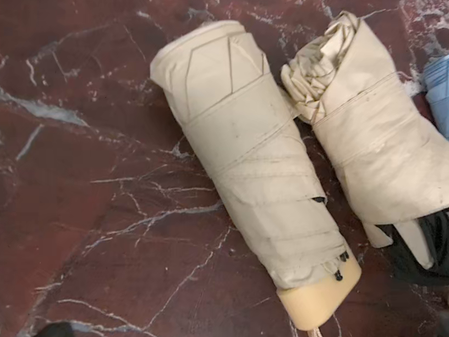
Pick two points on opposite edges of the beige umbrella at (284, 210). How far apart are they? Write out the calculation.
Physical size ≈ 5.0 cm
Opposite edges: (242, 234), (322, 191)
Size in the image = √((322 - 242)² + (234 - 191)²) = 91 px
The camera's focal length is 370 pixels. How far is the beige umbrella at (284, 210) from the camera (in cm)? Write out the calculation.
Depth = focal length × physical size / size in the image = 370 × 5.0 / 91 = 20.3 cm
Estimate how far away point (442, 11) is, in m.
0.337
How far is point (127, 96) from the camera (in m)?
0.226
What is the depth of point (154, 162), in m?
0.221
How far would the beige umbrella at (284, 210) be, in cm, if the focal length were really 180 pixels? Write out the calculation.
Depth = focal length × physical size / size in the image = 180 × 5.0 / 91 = 9.9 cm
